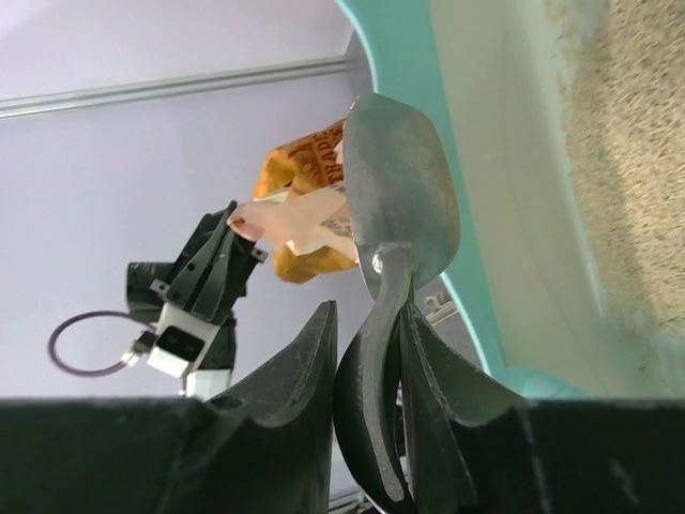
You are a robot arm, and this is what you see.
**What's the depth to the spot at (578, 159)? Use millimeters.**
360 millimeters

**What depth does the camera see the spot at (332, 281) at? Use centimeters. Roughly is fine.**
112 centimeters

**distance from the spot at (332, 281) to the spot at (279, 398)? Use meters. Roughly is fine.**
1.04 meters

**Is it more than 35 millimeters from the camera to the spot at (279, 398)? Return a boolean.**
true

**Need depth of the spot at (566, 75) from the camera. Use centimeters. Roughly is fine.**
35 centimeters

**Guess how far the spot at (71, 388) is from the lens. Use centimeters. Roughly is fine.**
103 centimeters

